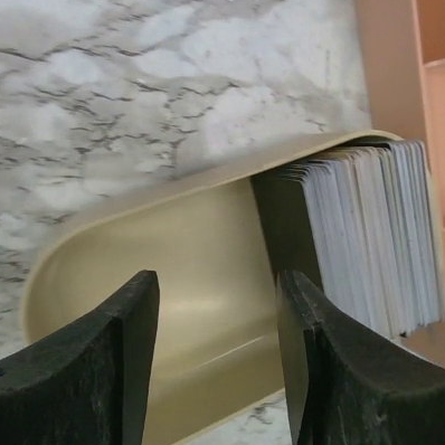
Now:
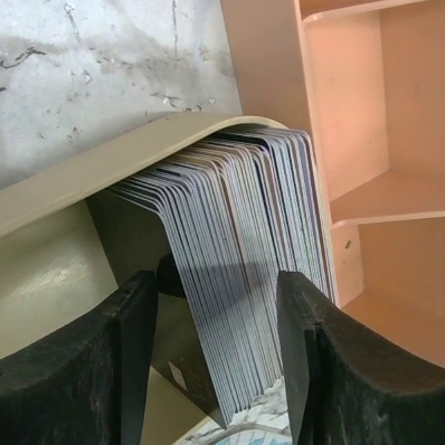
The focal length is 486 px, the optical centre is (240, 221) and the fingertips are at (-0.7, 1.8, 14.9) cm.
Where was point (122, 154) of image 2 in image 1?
[282, 150]
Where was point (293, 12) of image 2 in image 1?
[416, 59]
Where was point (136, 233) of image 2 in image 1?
[285, 203]
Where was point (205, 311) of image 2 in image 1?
[333, 275]
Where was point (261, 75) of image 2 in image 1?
[389, 110]
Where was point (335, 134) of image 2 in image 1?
out of view
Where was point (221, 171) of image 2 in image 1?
[354, 162]
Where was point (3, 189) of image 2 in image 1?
[200, 172]
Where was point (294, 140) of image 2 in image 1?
[412, 146]
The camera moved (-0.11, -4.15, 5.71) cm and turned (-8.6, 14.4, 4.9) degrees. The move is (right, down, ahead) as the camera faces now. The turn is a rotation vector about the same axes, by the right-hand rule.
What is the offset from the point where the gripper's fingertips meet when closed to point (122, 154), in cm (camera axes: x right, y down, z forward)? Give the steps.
Same point in image 1: (282, 150)
Lens distortion: small
With the camera's turn undone = (282, 150) rotated by (8.6, -14.4, -4.9) degrees = (148, 73)
Shift in y = 73 - 154 = -81 px
Pixels from centre = 73 - 221 = -148 px
Depth = (focal length · move down - pixels from centre · move ahead) / shift = (486 · (-4.15) - (-148) · 5.71) / (-81) = (-2016.9 - (-845.08)) / (-81) = -1171.82 / (-81) = 14.5 cm
Right of the camera = (x - centre x) · depth / focal length = (122 - 240) · 14.5 / 486 = -3.5 cm
Down from the camera = (y - centre y) · depth / focal length = (154 - 221) · 14.5 / 486 = -2.0 cm
From the fingertips = (right, down, depth) - fingertips = (-3.5, -2.0, 14.5) - (-0.7, 1.8, 14.9) = (-2.8, -3.8, -0.4) cm
Between the fingers? no
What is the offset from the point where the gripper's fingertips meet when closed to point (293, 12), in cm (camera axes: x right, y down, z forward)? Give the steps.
Same point in image 1: (416, 59)
Lens distortion: small
With the camera's turn undone = (416, 59) rotated by (8.6, -14.4, -4.9) degrees = (276, -25)
Shift in y = -25 - 12 = -37 px
Pixels from centre = -25 - 221 = -246 px
Depth = (focal length · move down - pixels from centre · move ahead) / shift = (486 · (-4.15) - (-246) · 5.71) / (-37) = (-2016.9 - (-1404.66)) / (-37) = -612.24 / (-37) = 16.5 cm
Right of the camera = (x - centre x) · depth / focal length = (293 - 240) · 16.5 / 486 = 1.8 cm
Down from the camera = (y - centre y) · depth / focal length = (12 - 221) · 16.5 / 486 = -7.1 cm
From the fingertips = (right, down, depth) - fingertips = (1.8, -7.1, 16.5) - (-0.7, 1.8, 14.9) = (2.5, -8.9, 1.6) cm
Between the fingers? no
